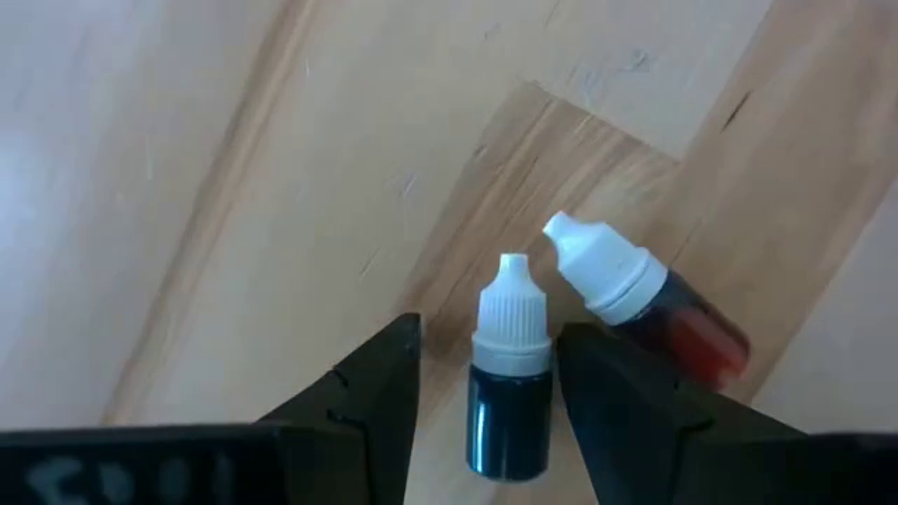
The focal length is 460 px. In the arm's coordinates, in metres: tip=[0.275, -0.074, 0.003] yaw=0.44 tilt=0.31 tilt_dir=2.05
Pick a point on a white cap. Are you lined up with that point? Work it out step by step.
White cap: pixel (609, 270)
Where the gripper would land: (494, 336)
Gap right in the picture ≈ 0.022 m
Gap up in the picture ≈ 0.017 m
Picture right, in the arm's axes = (cos(yaw), sin(yaw)) = (cos(0.44), sin(0.44)) = (0.905, 0.426)
Picture up, in the arm's axes = (-sin(yaw), cos(yaw)) = (-0.426, 0.905)
Move = gap right · picture right + gap up · picture up = 0.022 · (0.905, 0.426) + 0.017 · (-0.426, 0.905) = (0.013, 0.025) m
Goal = tip + move = (0.275, -0.074) + (0.013, 0.025) = (0.288, -0.049) m
Distance to move = √(0.013² + 0.025²) = 0.028 m
Lined up (within 0.02 m)? 0.028 ≥ 0.02, so no
